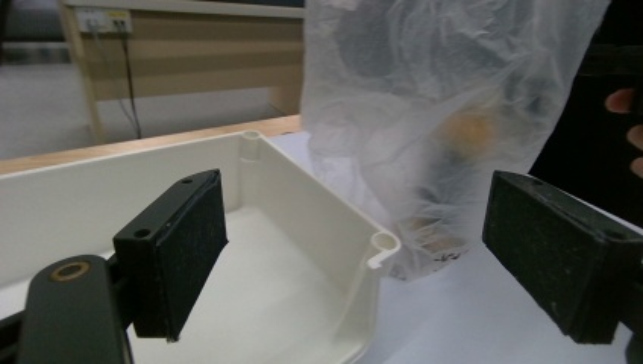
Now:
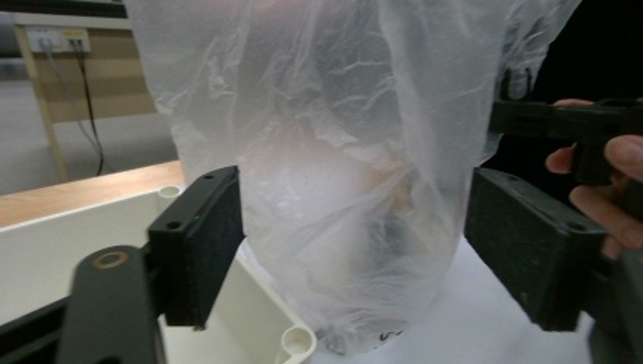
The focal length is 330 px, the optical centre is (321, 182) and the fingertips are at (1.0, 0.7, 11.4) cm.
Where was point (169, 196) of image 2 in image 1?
[252, 137]
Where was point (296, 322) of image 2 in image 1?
[381, 229]
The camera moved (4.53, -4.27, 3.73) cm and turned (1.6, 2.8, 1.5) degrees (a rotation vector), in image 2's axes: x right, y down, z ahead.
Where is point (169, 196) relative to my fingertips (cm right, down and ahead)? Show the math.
Same point in image 1: (252, 137)
Lens distortion: small
With the camera's turn undone = (252, 137) rotated by (-1.6, -2.8, -1.5) degrees = (234, 148)
Disparity in x = 234 - 169 = 65 px
Pixels from centre = 234 - 321 = -87 px
Depth = (focal length · move right - pixels from centre · move ahead) / disparity = (330 · 4.53 - (-87) · 3.73) / 65 = (1494.9 - (-324.51)) / 65 = 1819.41 / 65 = 28.0 cm
Right of the camera = (x - centre x) · depth / focal length = (169 - 321) · 28.0 / 330 = -12.9 cm
Down from the camera = (y - centre y) · depth / focal length = (196 - 182) · 28.0 / 330 = 1.2 cm
Offset = (right, down, depth) - fingertips = (-12.9, 1.2, 28.0) - (1.0, 0.7, 11.4) = (-13.9, 0.5, 16.6) cm
Between the fingers? no
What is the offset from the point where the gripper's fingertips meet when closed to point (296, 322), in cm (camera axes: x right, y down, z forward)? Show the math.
Same point in image 1: (381, 229)
Lens distortion: small
With the camera's turn undone = (381, 229) rotated by (-1.6, -2.8, -1.5) degrees = (366, 237)
Disparity in y = 237 - 322 = -85 px
Pixels from centre = 237 - 182 = 55 px
Depth = (focal length · move down - pixels from centre · move ahead) / disparity = (330 · (-4.27) - 55 · 3.73) / (-85) = (-1409.1 - 205.15) / (-85) = -1614.25 / (-85) = 19.0 cm
Right of the camera = (x - centre x) · depth / focal length = (296 - 321) · 19.0 / 330 = -1.4 cm
Down from the camera = (y - centre y) · depth / focal length = (322 - 182) · 19.0 / 330 = 8.1 cm
Offset = (right, down, depth) - fingertips = (-1.4, 8.1, 19.0) - (1.0, 0.7, 11.4) = (-2.4, 7.4, 7.6) cm
Between the fingers? no
